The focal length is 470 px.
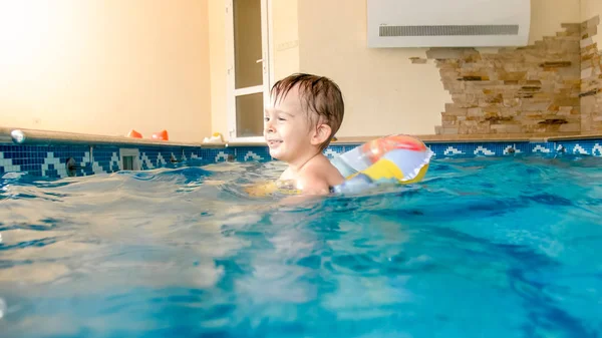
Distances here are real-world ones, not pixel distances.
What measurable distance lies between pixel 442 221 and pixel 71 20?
6.97 metres

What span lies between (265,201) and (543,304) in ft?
4.19

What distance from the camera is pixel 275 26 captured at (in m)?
7.12

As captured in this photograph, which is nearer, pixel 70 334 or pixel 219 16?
pixel 70 334

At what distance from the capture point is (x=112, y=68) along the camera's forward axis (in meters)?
7.34

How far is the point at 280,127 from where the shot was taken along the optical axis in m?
2.24

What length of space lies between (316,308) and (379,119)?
6420 mm

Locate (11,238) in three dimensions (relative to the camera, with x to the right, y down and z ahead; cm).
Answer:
(-74, 18, 120)

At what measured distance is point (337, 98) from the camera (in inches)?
91.6

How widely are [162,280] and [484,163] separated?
3790 millimetres

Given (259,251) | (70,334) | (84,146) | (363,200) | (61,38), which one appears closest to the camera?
(70,334)

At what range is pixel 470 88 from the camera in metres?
7.07

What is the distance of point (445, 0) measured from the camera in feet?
21.4

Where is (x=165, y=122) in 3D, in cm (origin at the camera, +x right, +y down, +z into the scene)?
(-230, -78, 800)

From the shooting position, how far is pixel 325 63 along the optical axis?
6887mm

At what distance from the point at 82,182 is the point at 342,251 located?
1.95 meters

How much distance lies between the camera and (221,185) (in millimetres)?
2482

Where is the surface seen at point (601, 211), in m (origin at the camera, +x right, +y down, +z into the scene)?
(1.00, 0.14, 1.57)

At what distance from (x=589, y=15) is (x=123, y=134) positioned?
7.18 m

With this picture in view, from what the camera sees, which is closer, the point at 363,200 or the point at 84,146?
the point at 363,200

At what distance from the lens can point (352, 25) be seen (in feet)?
22.8

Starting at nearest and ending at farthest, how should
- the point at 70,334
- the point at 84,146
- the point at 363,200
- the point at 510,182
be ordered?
the point at 70,334
the point at 363,200
the point at 510,182
the point at 84,146
